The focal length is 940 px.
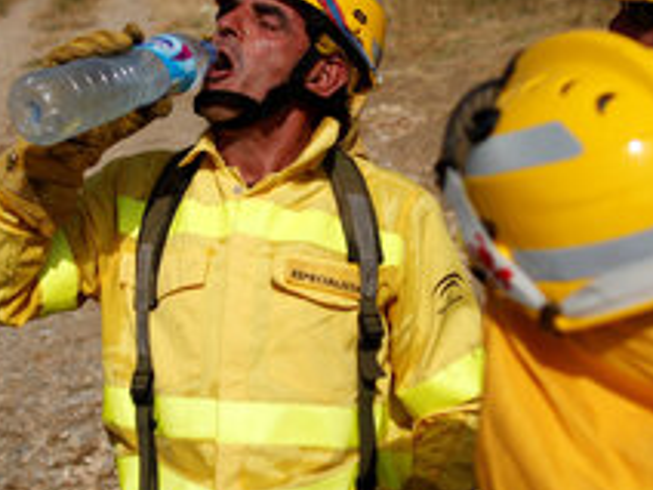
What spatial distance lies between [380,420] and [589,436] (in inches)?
33.2

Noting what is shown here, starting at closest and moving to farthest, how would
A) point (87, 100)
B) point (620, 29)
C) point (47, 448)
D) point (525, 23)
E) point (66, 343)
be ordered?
point (87, 100) < point (620, 29) < point (47, 448) < point (66, 343) < point (525, 23)

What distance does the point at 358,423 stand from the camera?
6.84 feet

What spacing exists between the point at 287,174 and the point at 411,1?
1168cm

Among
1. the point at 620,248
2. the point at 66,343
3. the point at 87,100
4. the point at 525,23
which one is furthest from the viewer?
the point at 525,23

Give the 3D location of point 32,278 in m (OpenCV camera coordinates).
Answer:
(-0.69, 0.08, 2.16)

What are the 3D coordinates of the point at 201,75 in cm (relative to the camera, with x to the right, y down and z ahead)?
(-29, -39, 218)

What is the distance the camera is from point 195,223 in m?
2.15

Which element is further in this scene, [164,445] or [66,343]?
[66,343]

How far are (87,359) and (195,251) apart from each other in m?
4.40

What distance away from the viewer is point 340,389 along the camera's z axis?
2067 millimetres

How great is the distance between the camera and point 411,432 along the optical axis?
7.14 feet

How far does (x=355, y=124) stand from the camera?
7.91ft

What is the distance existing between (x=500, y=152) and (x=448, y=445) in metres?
0.86

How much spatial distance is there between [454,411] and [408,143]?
6763 millimetres

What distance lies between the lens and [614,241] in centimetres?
128

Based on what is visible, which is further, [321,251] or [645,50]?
[321,251]

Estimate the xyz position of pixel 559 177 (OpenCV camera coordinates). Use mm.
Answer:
(313, -90, 1303)

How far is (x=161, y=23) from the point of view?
49.4 ft

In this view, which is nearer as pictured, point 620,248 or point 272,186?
point 620,248

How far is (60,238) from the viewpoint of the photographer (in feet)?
7.29

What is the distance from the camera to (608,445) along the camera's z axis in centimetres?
132

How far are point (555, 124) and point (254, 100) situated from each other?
1012 mm
